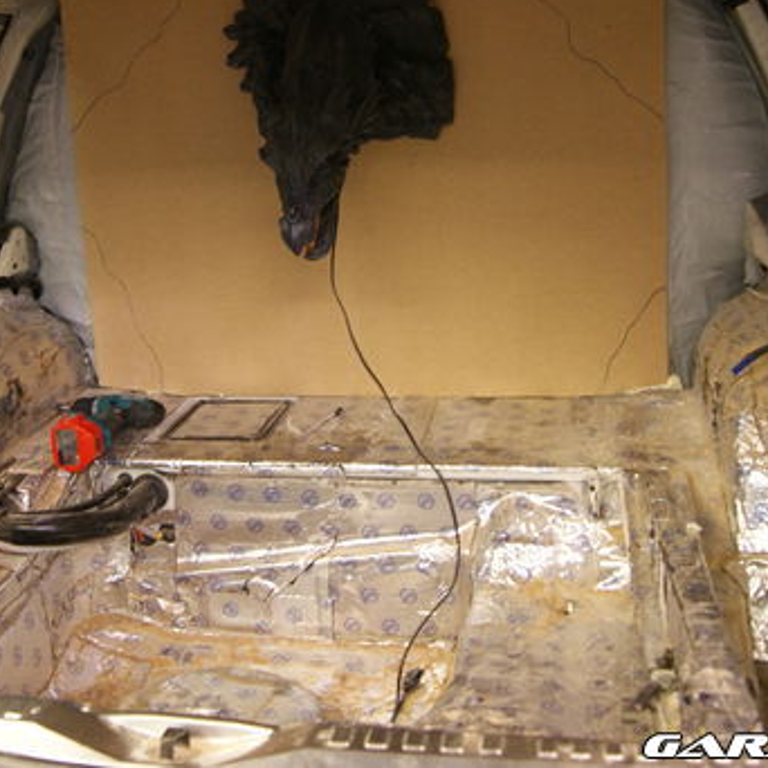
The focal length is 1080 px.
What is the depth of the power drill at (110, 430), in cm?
171.2
